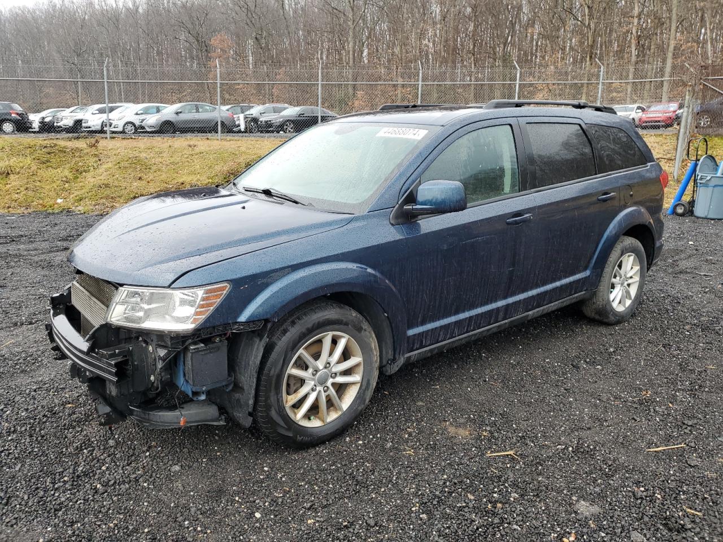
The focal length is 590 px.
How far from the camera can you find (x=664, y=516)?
2643 mm

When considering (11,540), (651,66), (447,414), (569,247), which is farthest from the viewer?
(651,66)

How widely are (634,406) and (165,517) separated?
110 inches

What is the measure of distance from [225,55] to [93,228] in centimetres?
5125

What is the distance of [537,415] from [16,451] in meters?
2.92

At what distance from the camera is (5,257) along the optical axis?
7.27m

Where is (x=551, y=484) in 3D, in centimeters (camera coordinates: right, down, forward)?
(93, 105, 287)

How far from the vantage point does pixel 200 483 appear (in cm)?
288

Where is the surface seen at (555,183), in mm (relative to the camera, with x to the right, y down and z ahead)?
(1401, -634, 4242)

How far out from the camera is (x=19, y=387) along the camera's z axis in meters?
3.81

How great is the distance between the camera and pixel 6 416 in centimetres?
346

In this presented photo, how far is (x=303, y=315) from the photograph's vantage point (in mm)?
2994

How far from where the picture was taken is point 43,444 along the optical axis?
3188mm

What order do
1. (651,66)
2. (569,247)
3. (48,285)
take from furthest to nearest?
(651,66) → (48,285) → (569,247)

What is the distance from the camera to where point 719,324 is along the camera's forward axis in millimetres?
5023

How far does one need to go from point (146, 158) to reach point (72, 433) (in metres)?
12.4

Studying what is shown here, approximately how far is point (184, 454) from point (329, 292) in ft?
3.81

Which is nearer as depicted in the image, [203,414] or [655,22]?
[203,414]

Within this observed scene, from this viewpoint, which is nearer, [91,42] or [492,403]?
[492,403]

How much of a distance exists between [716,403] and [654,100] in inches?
762

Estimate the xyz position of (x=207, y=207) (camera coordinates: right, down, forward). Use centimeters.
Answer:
(-94, -39, 359)

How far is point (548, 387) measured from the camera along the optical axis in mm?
3920

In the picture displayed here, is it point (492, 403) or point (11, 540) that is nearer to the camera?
point (11, 540)
